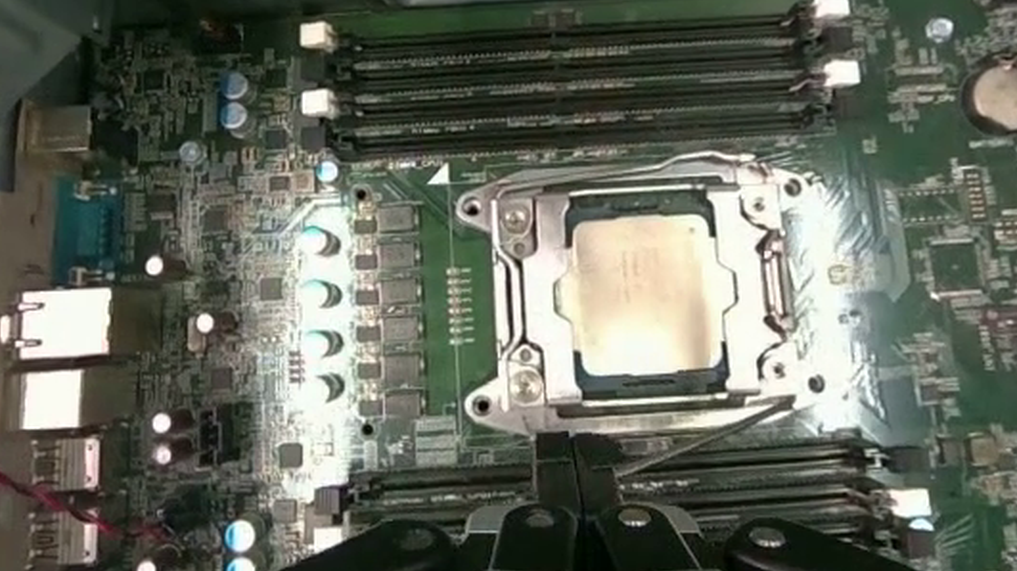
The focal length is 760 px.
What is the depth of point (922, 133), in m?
0.227
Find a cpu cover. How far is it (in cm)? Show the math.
Position in the image: (514, 286)
Opposite edges: (494, 302), (791, 285)
Size in the image = sqrt((791 - 494)^2 + (302 - 285)^2) = 297 px
Real size ≈ 8.3 cm
Depth = focal length * real size / size in the image = 760 * 8.3 / 297 = 21.2 cm
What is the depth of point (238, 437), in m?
0.210
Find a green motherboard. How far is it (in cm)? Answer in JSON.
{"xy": [952, 265], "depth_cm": 22.0}
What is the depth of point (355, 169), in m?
0.224
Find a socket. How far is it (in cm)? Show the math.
Position in the image: (644, 171)
Opposite edges: (494, 307), (792, 284)
Size in the image = sqrt((792 - 494)^2 + (307 - 284)^2) = 299 px
Real size ≈ 8.4 cm
Depth = focal length * real size / size in the image = 760 * 8.4 / 299 = 21.4 cm
